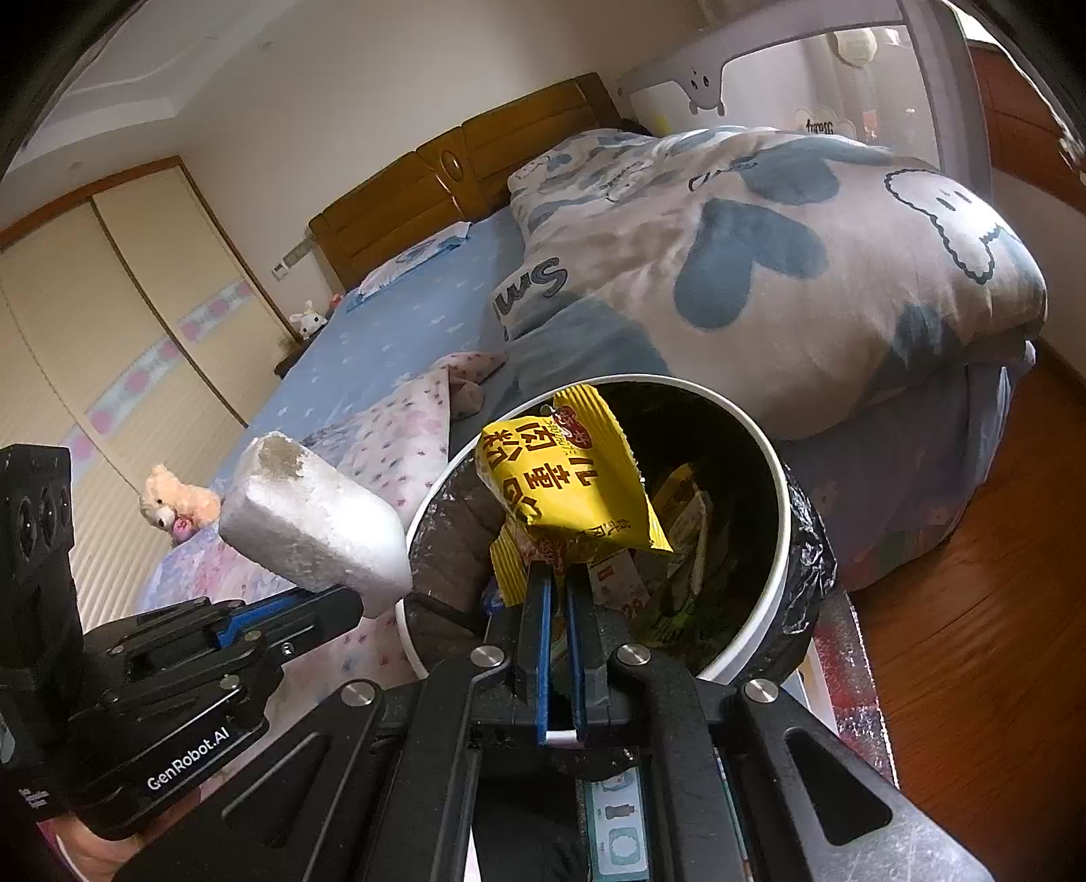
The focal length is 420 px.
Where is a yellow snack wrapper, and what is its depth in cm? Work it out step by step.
Location: (563, 473)
Endpoints: (512, 515), (635, 462)
Size in pixels = √((635 − 512)² + (515 − 462)²) = 134 px
True size ≈ 3.5 cm
Distance = focal length × true size / size in pixels = 420 × 3.5 / 134 = 11.0 cm
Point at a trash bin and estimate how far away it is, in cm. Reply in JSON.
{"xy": [672, 420], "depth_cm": 23.4}
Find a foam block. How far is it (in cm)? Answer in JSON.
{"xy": [296, 515], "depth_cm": 12.2}
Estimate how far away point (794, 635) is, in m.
0.136
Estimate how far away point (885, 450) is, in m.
0.311
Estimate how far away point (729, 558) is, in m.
0.193
